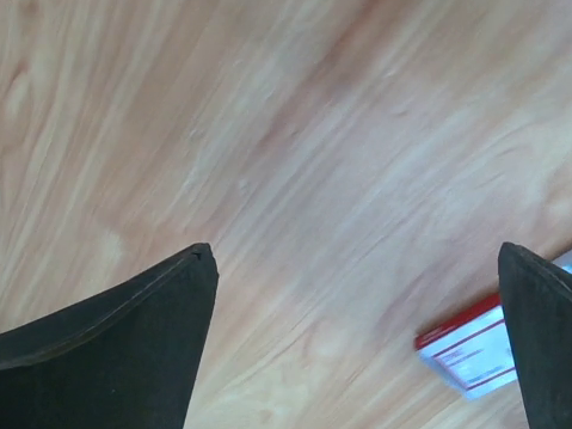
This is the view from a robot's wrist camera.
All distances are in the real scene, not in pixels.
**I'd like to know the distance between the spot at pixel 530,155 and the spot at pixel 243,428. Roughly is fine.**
around 0.24 m

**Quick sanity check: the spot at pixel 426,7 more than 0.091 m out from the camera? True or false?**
true

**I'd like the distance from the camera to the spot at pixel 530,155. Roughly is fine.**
around 0.19 m

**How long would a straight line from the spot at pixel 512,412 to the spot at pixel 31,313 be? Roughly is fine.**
around 0.28 m

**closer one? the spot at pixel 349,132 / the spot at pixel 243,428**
the spot at pixel 349,132

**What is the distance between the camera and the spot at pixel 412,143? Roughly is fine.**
around 0.20 m

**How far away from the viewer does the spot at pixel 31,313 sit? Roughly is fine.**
around 0.33 m

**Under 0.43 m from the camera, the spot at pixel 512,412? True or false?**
true

